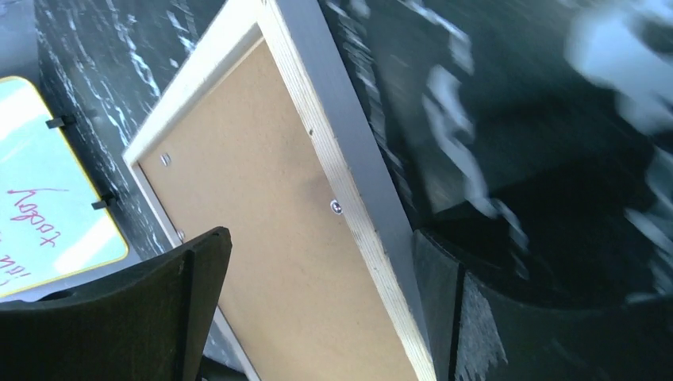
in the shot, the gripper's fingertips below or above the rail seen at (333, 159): below
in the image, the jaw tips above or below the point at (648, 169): below
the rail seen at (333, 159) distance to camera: 0.138 m
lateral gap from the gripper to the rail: right by 0.007 m
